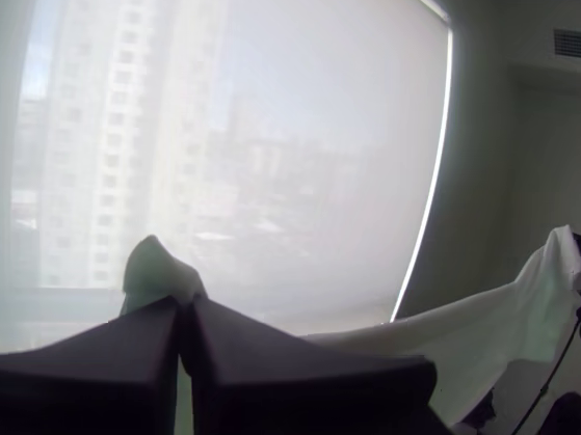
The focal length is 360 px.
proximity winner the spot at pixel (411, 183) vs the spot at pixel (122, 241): the spot at pixel (122, 241)
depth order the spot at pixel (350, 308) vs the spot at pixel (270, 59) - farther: the spot at pixel (350, 308)
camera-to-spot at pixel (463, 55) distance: 45.1 inches
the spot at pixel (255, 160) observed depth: 31.4 inches
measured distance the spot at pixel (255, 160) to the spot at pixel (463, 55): 37.7 inches
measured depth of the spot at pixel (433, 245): 50.2 inches
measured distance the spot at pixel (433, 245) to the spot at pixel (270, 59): 35.4 inches
